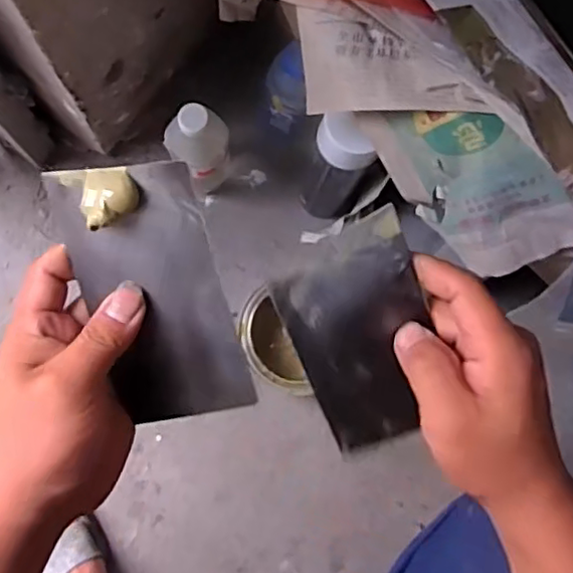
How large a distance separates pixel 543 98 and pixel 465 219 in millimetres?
104

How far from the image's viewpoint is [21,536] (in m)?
0.292

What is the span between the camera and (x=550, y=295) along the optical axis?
550 millimetres

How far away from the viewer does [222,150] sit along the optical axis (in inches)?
27.48

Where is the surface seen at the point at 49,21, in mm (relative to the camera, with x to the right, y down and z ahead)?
(-206, -230, 510)

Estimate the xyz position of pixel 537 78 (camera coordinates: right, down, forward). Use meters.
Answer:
(0.182, -0.153, 0.461)

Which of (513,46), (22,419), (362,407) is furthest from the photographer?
(513,46)

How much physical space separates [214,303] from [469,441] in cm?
13.6

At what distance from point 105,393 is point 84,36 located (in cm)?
41.3

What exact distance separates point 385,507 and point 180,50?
62.9cm

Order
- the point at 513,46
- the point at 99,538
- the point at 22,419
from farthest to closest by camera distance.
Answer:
the point at 99,538, the point at 513,46, the point at 22,419

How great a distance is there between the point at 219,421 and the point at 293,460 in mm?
102

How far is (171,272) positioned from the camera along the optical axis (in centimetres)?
31.0

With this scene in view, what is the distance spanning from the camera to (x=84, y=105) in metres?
0.670

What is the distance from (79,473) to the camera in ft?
0.969

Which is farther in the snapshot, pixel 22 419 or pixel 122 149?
pixel 122 149

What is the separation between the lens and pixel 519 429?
12.26 inches

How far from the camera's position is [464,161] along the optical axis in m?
0.483

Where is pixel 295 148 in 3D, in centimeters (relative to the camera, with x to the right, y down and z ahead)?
(1.0, -19.0, 84.3)

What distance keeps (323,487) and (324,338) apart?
0.520m

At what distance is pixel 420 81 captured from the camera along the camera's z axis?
0.469 metres

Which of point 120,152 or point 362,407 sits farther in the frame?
point 120,152

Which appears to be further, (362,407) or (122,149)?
(122,149)
